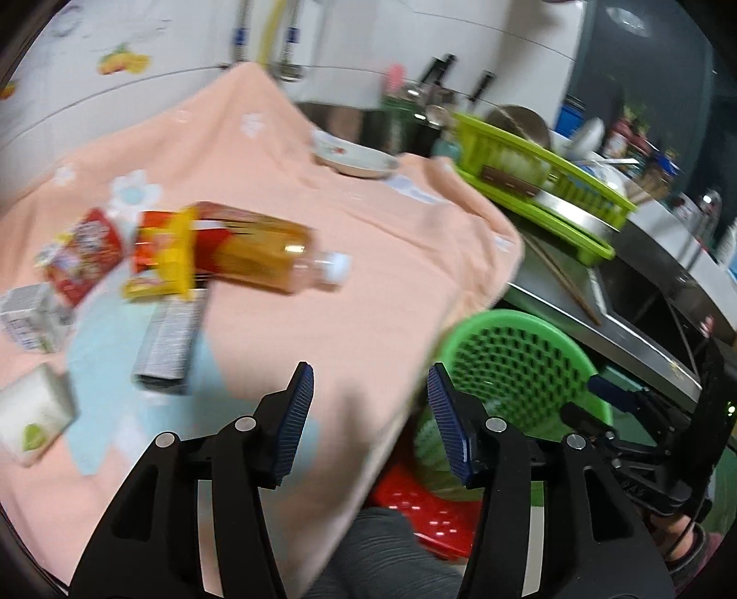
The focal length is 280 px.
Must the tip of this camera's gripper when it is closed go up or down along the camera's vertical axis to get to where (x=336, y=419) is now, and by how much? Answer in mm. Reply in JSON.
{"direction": "down", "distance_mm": 56}

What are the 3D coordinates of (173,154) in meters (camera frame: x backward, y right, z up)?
(-0.353, -0.339, 0.245)

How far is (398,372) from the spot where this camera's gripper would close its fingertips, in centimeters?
11.3

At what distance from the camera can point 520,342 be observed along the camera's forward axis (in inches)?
15.26

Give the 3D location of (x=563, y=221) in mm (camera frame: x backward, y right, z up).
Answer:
(-457, 382, 149)

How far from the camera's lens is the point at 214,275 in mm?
253

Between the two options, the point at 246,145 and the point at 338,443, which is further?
the point at 246,145

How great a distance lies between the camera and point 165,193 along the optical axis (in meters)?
0.361

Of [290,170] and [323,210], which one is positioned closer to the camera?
[323,210]

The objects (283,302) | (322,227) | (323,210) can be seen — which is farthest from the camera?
(323,210)

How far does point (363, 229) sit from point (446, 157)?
30.7cm

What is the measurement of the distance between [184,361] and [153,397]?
1.79 inches

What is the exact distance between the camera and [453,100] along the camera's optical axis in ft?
2.111

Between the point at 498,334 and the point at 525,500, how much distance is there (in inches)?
14.53

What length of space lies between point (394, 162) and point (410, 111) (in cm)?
17.1

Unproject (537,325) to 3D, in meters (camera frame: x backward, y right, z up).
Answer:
(-0.368, 0.247, -0.043)

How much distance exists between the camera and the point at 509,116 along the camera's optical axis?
18.64 inches

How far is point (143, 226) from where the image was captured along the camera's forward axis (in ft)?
0.861

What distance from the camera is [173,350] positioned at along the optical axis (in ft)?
0.596

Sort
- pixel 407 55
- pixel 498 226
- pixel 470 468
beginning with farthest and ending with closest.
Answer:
pixel 407 55
pixel 498 226
pixel 470 468

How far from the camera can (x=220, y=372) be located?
0.658ft

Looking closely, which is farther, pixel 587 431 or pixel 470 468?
pixel 587 431

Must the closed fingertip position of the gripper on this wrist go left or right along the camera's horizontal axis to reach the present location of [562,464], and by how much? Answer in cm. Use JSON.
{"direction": "right", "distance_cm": 5.4}

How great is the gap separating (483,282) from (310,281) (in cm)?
24.0

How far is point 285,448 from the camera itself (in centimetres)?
7.4

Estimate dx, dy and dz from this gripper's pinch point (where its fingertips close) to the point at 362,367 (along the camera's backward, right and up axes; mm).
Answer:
(-101, -7, -24)

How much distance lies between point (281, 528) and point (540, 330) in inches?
15.88
